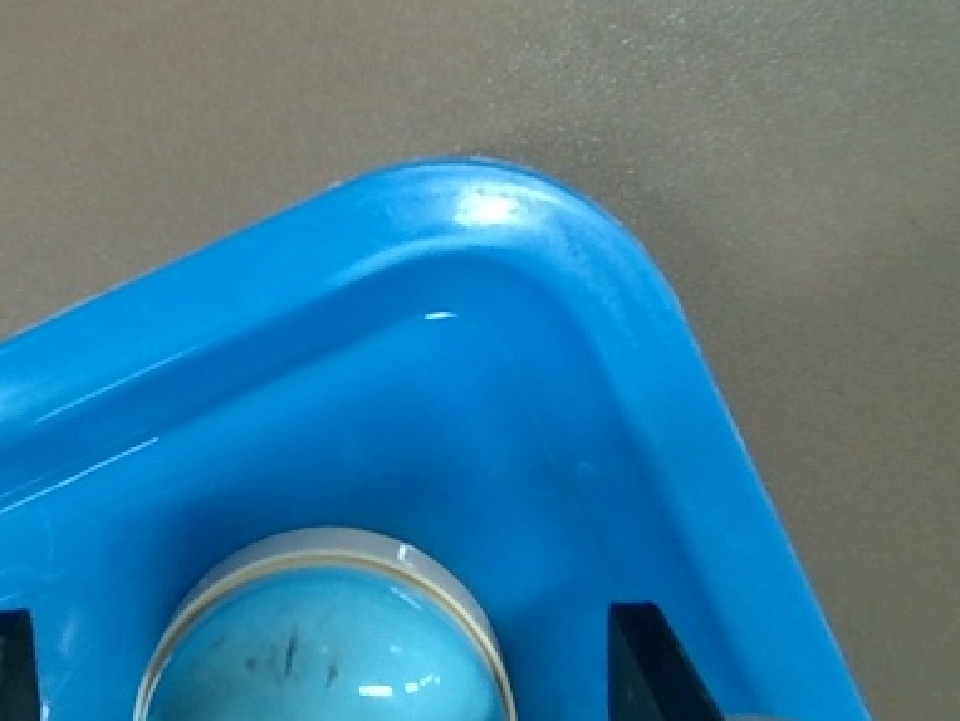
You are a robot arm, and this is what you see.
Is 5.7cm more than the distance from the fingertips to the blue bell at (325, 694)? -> Yes
